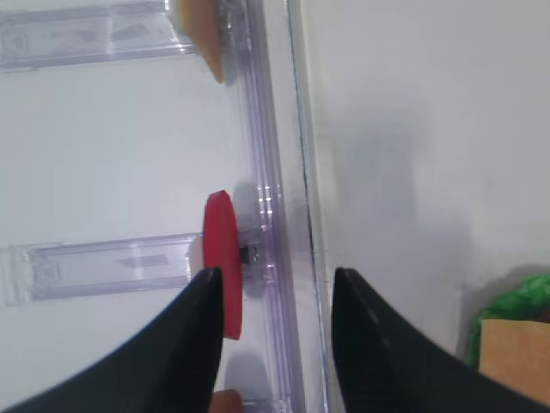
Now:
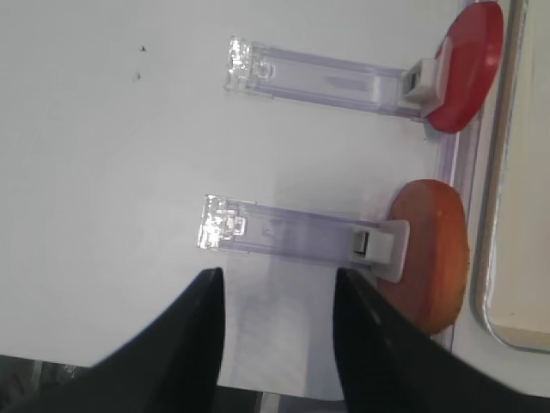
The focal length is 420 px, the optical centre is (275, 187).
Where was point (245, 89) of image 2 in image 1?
[35, 299]
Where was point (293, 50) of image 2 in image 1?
[75, 242]
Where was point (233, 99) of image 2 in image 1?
[26, 312]
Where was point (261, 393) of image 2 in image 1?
out of view
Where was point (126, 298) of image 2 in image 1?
out of view
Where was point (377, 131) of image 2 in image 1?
hidden
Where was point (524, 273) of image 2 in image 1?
out of view
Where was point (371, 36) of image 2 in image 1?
[157, 204]
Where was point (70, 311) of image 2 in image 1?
out of view
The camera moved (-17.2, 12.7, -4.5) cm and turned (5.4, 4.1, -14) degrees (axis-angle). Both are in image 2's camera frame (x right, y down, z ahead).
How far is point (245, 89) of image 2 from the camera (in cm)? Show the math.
In image 1: (35, 299)
Lens distortion: small
Without the rotation = (35, 299) rotated by (-5.4, -4.1, 14) degrees = (-40, 278)
Shift in x = -40 - 245 = -285 px
Pixels from centre = -40 - 275 = -315 px
Depth = (focal length × move right - pixels from centre × move ahead) / shift = (420 × (-17.2) - (-315) × (-4.5)) / (-285) = (-7224 - 1417.5) / (-285) = -8641.5 / (-285) = 30.3 cm
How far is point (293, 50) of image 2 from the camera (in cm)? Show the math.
In image 1: (75, 242)
Lens distortion: small
Without the rotation = (75, 242) rotated by (-5.4, -4.1, 14) degrees = (22, 229)
Shift in x = 22 - 293 = -271 px
Pixels from centre = 22 - 275 = -253 px
Depth = (focal length × move right - pixels from centre × move ahead) / shift = (420 × (-17.2) - (-253) × (-4.5)) / (-271) = (-7224 - 1138.5) / (-271) = -8362.5 / (-271) = 30.9 cm
